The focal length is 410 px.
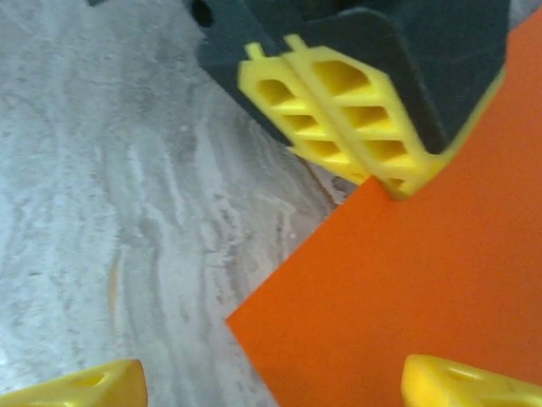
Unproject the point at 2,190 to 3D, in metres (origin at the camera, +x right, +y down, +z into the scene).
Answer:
(-0.088, -0.004, 0.133)

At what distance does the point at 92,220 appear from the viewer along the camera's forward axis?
0.134m

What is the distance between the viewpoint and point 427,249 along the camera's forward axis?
130 mm

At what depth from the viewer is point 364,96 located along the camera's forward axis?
0.081 metres

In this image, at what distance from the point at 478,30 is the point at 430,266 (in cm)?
7.2

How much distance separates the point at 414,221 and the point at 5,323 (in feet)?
0.431

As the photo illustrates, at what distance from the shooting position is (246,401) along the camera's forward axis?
12.7 centimetres

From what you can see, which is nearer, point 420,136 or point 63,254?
point 420,136

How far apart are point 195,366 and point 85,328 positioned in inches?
1.43

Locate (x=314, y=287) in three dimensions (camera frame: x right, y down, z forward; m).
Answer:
(0.013, 0.025, 0.121)

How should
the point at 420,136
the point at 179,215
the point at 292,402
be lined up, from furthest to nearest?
the point at 179,215 > the point at 292,402 > the point at 420,136

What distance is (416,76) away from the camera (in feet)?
0.227

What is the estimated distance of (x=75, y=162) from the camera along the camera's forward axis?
13.8 centimetres

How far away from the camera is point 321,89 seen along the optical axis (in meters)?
0.085

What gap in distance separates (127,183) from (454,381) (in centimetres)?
11.1

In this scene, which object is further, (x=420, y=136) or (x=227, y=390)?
(x=227, y=390)

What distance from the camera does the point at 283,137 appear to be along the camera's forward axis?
116 mm

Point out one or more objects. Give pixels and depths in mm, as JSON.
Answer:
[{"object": "sheet", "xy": [459, 286], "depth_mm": 130}]
